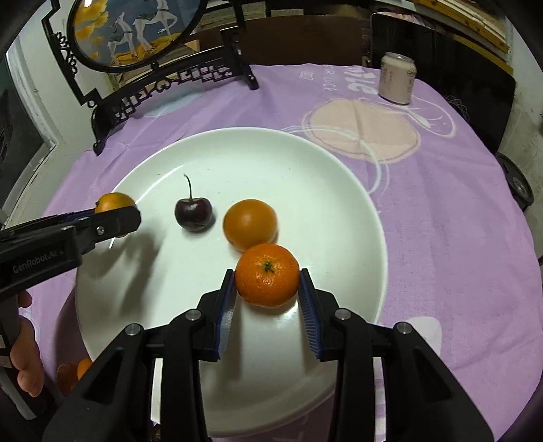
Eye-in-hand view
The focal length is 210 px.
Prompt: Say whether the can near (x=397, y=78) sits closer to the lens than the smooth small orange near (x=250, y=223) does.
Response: no

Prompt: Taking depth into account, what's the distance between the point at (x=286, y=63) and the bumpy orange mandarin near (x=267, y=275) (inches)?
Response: about 42.3 inches

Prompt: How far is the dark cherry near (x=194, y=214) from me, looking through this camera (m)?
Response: about 0.156 metres

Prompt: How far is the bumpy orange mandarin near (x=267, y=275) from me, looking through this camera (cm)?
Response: about 10.9 centimetres

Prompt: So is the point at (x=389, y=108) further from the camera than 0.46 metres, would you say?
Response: no

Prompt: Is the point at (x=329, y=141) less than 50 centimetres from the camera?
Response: yes

